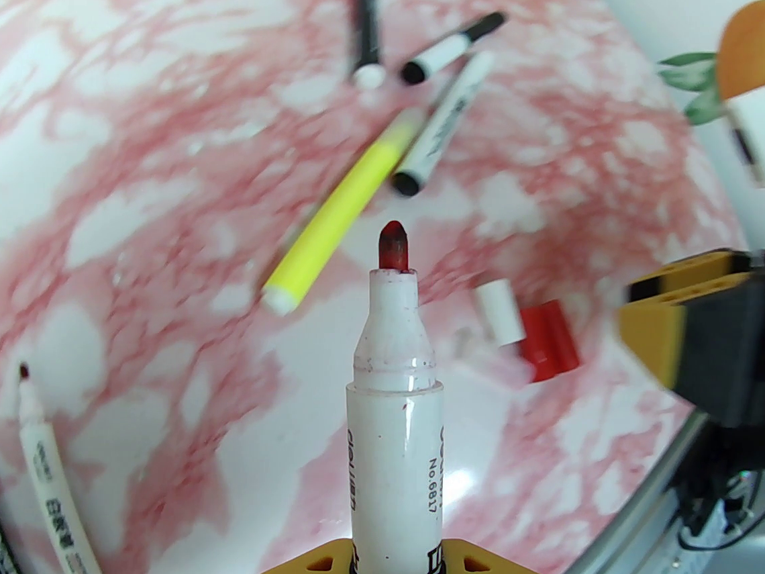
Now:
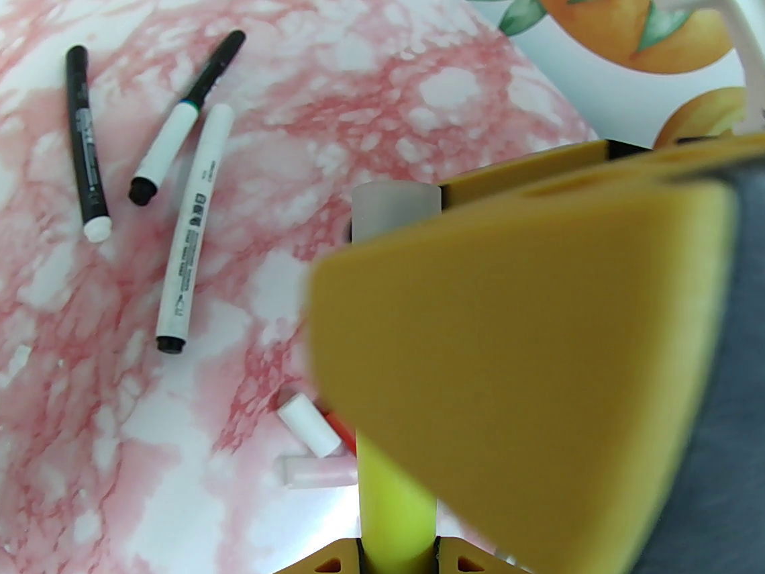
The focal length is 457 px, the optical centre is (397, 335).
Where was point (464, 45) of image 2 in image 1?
[658, 111]
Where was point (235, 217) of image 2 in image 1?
[479, 133]
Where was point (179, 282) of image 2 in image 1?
[433, 142]
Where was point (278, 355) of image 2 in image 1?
[489, 248]
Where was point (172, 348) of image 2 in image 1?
[406, 190]
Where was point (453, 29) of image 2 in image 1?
[651, 96]
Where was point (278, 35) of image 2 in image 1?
[526, 34]
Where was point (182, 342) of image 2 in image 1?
[416, 190]
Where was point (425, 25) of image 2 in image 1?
[633, 83]
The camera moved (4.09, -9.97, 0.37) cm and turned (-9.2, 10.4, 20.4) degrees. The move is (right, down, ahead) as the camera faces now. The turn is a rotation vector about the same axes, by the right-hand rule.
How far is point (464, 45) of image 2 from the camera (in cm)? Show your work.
In image 1: (658, 111)
Lens distortion: too large to triangulate
Estimated depth ≈ 37.6 cm
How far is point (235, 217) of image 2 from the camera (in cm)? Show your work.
In image 1: (479, 133)
Lens distortion: too large to triangulate
Estimated depth ≈ 22.7 cm
